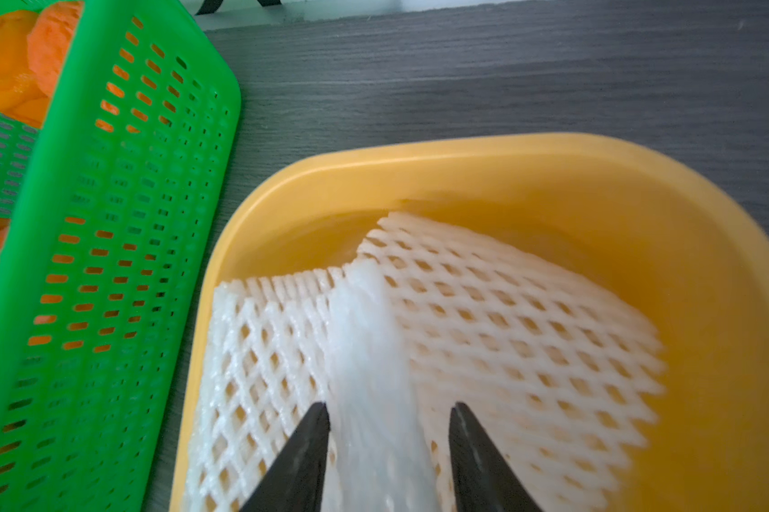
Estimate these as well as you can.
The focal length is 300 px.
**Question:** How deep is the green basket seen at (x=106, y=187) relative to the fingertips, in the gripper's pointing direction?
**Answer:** 2.1 in.

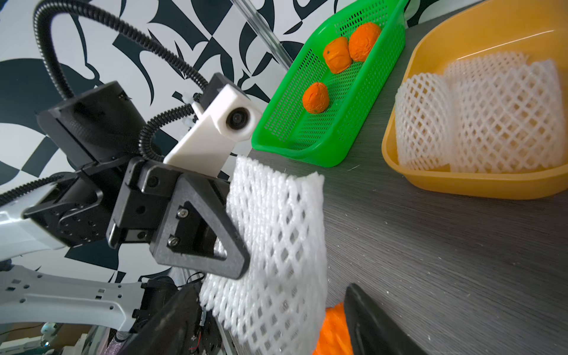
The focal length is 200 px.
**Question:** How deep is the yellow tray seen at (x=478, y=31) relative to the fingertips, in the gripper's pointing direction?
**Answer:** 10.8 in.

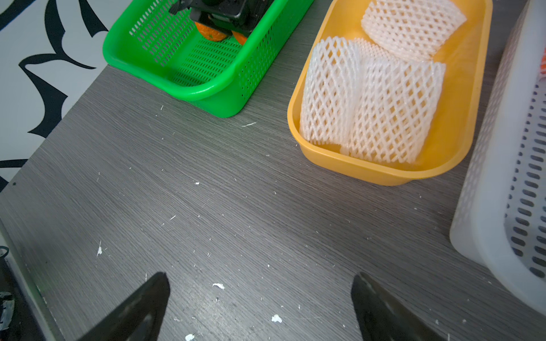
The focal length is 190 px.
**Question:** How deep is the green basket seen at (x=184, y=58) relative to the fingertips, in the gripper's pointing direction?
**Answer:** 14.8 in.

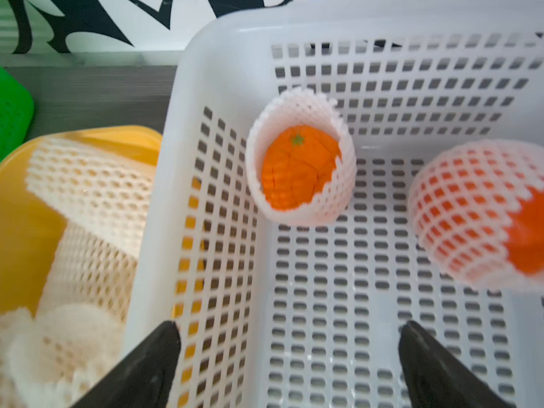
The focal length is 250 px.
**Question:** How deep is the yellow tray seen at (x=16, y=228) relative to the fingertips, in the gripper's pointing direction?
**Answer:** 4.2 in.

